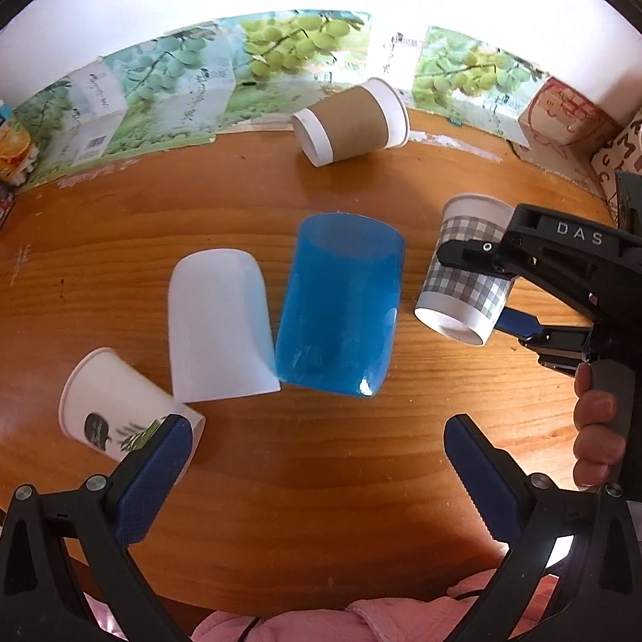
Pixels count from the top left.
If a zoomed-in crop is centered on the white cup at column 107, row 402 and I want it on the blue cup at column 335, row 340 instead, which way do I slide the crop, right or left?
right
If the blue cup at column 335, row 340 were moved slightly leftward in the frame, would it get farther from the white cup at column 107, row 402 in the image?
no
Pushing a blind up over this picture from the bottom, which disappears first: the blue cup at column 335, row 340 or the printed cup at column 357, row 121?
the blue cup
